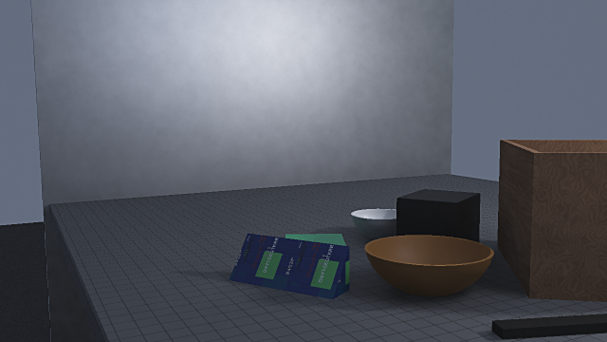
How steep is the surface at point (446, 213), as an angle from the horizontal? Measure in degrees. 90
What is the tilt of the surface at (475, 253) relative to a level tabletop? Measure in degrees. 65
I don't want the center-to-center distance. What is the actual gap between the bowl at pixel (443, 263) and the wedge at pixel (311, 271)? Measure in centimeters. 1.6
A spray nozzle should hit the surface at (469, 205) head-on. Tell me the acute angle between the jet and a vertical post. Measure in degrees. 90
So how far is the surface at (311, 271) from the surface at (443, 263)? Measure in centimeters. 14.7
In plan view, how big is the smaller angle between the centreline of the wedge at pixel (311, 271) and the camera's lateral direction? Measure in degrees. 32
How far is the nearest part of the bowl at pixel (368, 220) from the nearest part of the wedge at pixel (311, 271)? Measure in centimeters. 19.8
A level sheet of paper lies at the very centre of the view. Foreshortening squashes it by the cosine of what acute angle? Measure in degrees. 84
